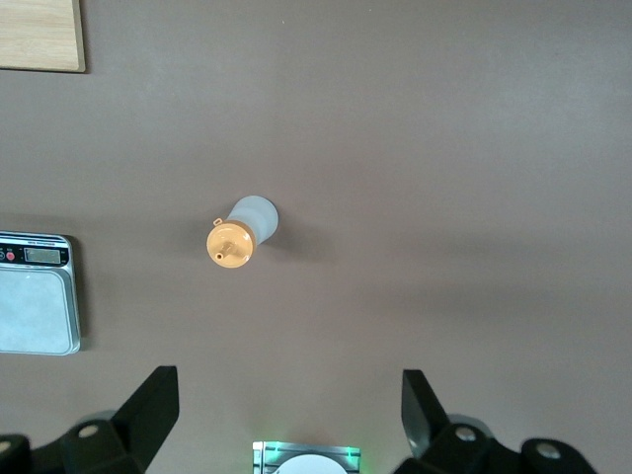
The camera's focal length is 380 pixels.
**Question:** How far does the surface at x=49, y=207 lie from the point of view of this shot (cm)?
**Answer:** 59.0 centimetres

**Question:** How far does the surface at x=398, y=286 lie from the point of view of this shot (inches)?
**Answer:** 23.9 inches

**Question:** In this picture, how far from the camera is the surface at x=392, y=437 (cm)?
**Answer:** 68.3 centimetres

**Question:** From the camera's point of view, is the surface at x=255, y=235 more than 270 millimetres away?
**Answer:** yes

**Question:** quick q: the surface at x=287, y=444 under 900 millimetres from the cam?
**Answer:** yes

